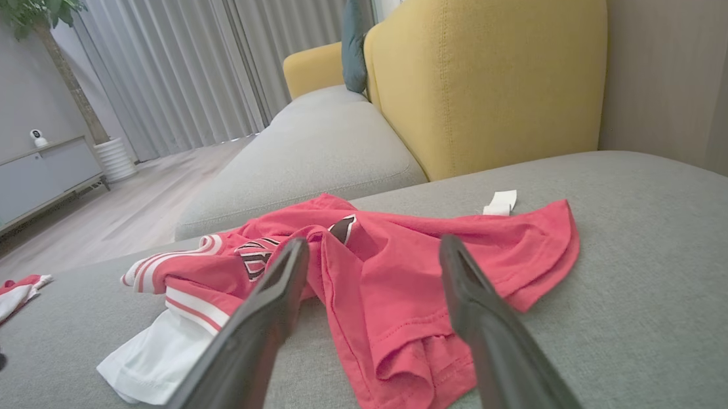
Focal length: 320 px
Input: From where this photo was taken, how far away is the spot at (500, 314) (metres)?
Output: 0.07
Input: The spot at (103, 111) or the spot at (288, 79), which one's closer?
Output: spot at (288, 79)
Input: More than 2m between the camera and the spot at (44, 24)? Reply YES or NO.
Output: YES
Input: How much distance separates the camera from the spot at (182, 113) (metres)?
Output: 3.64
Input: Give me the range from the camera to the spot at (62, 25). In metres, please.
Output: 3.13
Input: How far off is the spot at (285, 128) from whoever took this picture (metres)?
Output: 1.26
